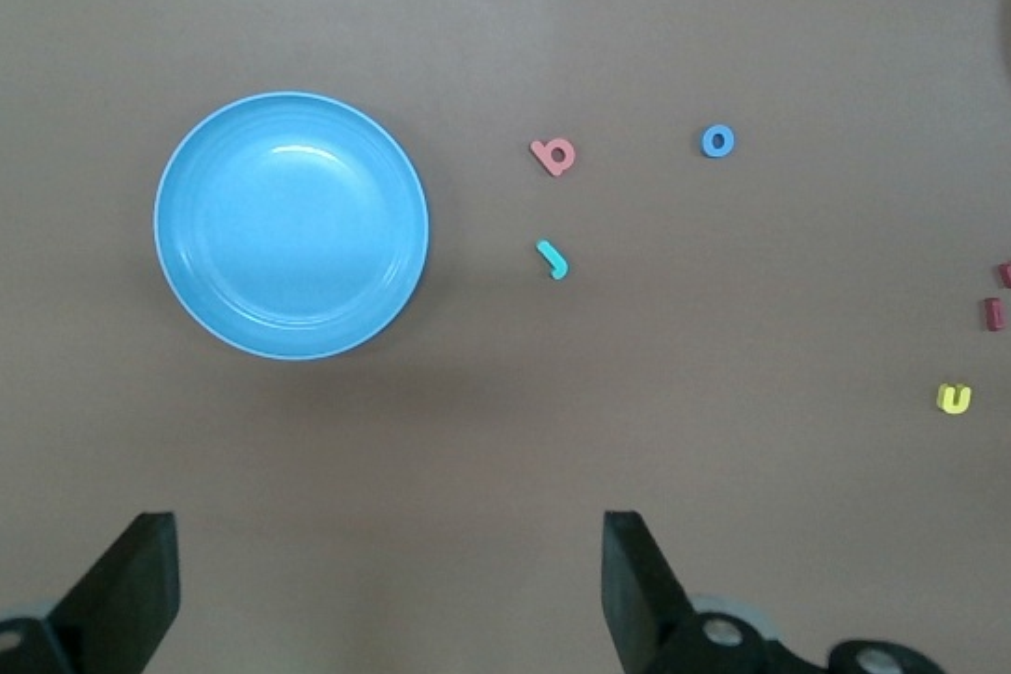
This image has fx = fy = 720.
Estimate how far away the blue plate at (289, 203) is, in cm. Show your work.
Physical size ≈ 19.7 cm
Edges: (155, 226), (427, 226)
Size in the image = 427 - 155 = 272 px
Depth = focal length × physical size / size in the image = 720 × 19.7 / 272 = 52.1 cm
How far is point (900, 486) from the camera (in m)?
0.623
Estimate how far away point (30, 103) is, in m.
0.523
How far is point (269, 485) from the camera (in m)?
0.589
